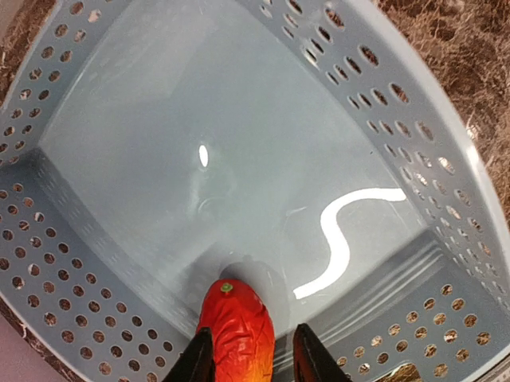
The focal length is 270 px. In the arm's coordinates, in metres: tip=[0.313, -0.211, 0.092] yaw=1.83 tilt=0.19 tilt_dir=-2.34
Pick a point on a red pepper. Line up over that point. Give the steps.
Red pepper: at (236, 316)
Spot straight below the gripper: (265, 250)
Error right in the picture ≈ -0.014 m
Error up in the picture ≈ -0.025 m
Picture right, in the arm's axes = (cos(yaw), sin(yaw)) = (cos(1.83), sin(1.83)) = (-0.256, 0.967)
Picture up, in the arm's axes = (-sin(yaw), cos(yaw)) = (-0.967, -0.256)
Move = error right * picture right + error up * picture up = -0.014 * (-0.256, 0.967) + (-0.025) * (-0.967, -0.256) = (0.028, -0.007) m
Target = tip + move = (0.313, -0.211) + (0.028, -0.007) = (0.341, -0.218) m
Length of the move = sqrt(0.028^2 + (-0.007)^2) = 0.029 m
Already lined up (within 0.02 m)? 0.029 >= 0.02, so no
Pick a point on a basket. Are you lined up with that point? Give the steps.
Basket: at (272, 143)
Spot straight below the gripper: (265, 250)
Error right in the picture ≈ 0.004 m
Error up in the picture ≈ 0.064 m
Picture right, in the arm's axes = (cos(yaw), sin(yaw)) = (cos(1.83), sin(1.83)) = (-0.256, 0.967)
Picture up, in the arm's axes = (-sin(yaw), cos(yaw)) = (-0.967, -0.256)
Move = error right * picture right + error up * picture up = 0.004 * (-0.256, 0.967) + 0.064 * (-0.967, -0.256) = (-0.063, -0.013) m
Target = tip + move = (0.313, -0.211) + (-0.063, -0.013) = (0.250, -0.224) m
Length of the move = sqrt((-0.063)^2 + (-0.013)^2) = 0.064 m
Lined up (within 0.02 m)? 0.064 >= 0.02, so no
